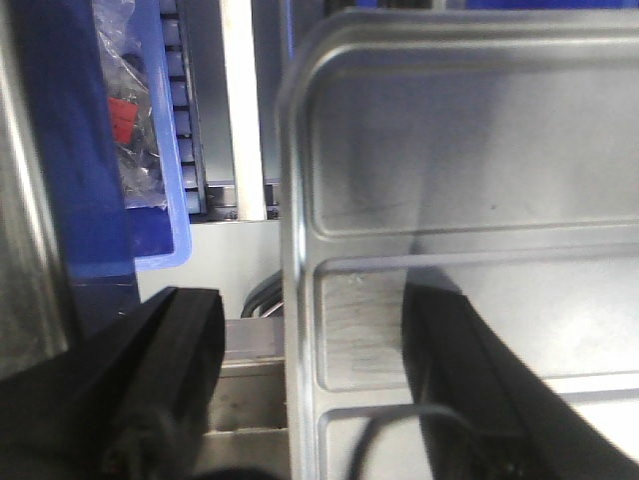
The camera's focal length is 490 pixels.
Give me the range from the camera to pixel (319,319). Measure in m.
0.123 m
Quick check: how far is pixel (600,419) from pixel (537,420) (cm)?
8.2 cm
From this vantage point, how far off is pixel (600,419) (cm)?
13.5 cm
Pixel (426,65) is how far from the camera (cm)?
10.1 cm
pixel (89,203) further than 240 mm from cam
Nope
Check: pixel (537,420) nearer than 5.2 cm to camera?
Nope
